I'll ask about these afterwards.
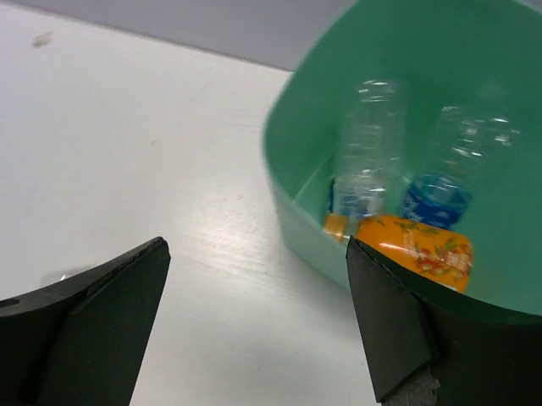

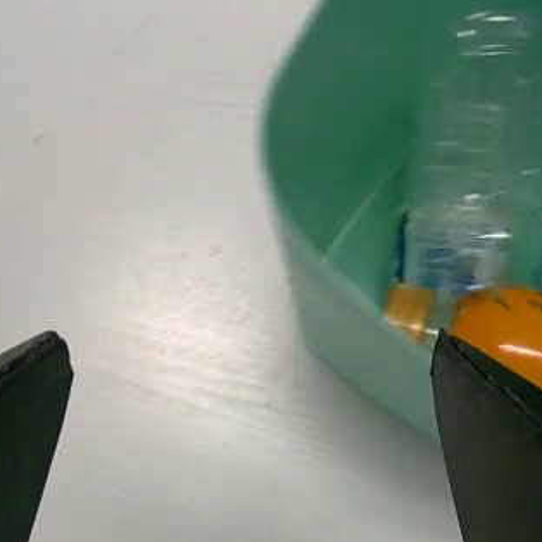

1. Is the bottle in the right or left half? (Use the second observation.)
right
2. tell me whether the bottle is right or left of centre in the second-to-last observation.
right
